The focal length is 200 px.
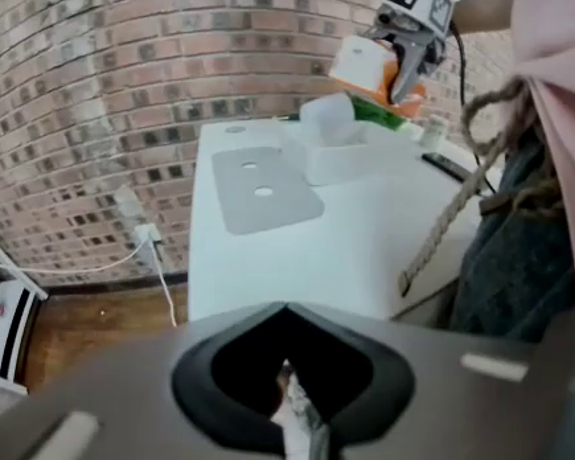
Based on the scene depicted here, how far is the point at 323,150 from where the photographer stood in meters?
0.245

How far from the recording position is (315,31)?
0.412 metres

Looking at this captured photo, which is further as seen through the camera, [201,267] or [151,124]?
[151,124]

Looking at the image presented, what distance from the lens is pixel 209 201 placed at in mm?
239

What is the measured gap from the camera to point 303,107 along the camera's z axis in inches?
16.10

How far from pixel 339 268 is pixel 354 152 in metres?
0.176

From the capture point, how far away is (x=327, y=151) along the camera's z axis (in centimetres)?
24.8

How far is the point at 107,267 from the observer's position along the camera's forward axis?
0.717 meters

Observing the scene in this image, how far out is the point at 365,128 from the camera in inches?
15.30

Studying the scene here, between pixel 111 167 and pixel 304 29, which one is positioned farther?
pixel 111 167

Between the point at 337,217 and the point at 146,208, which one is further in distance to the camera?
the point at 146,208

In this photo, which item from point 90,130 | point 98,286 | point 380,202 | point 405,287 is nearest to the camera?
point 405,287

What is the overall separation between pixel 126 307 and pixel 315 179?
3.662 feet

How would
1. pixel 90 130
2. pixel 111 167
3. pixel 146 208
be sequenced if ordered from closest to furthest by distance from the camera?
pixel 90 130, pixel 111 167, pixel 146 208

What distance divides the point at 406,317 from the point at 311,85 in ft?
2.101

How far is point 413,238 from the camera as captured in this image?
0.702 feet

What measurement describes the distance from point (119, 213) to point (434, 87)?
55.02 inches

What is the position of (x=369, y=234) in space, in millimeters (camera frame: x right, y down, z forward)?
(91, 6, 216)

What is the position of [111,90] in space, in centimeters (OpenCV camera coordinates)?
(-46.5, -36.4, 33.7)

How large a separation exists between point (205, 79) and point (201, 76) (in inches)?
0.60

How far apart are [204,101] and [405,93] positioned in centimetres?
49.3

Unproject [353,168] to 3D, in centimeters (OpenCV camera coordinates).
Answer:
(10.1, -9.1, 28.7)

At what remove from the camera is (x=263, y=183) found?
27.2 centimetres
